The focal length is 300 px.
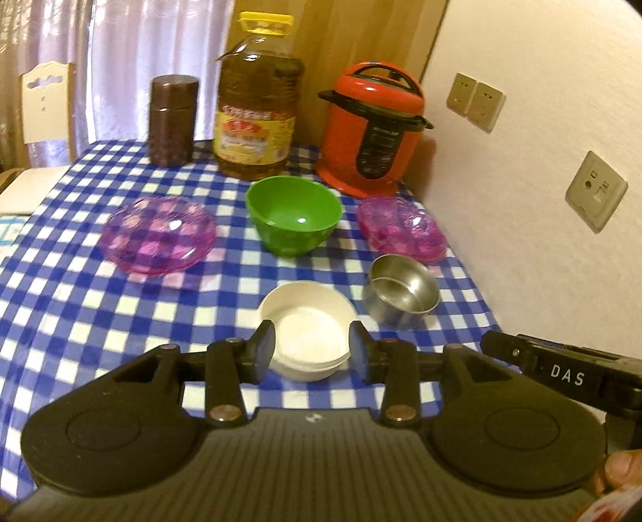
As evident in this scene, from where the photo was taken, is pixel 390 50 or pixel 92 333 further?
pixel 390 50

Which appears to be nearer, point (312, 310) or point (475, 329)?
point (312, 310)

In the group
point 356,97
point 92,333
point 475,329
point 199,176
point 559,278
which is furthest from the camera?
point 199,176

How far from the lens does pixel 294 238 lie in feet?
1.344

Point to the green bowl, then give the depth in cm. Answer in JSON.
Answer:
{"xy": [293, 219], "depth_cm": 50.7}

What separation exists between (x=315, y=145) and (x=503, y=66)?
52.3 cm

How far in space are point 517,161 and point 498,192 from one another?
0.234 ft

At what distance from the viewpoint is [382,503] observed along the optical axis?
36 millimetres

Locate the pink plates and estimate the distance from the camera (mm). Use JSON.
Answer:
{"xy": [158, 233], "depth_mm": 439}

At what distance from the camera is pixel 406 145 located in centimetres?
55.6

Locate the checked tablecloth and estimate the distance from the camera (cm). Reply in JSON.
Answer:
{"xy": [79, 296], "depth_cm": 31.2}

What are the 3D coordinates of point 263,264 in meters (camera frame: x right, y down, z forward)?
(-0.075, 0.016, 0.442)

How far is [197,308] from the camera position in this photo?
36.0 centimetres

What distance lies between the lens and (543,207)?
1.219ft

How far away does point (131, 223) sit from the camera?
435mm

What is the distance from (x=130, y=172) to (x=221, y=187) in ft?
0.708

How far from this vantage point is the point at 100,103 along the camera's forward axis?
1.165 metres

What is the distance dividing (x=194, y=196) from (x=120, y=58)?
50.47 inches

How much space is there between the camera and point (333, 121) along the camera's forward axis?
57.1cm

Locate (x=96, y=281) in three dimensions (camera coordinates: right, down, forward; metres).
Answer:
(-0.305, 0.038, 0.339)
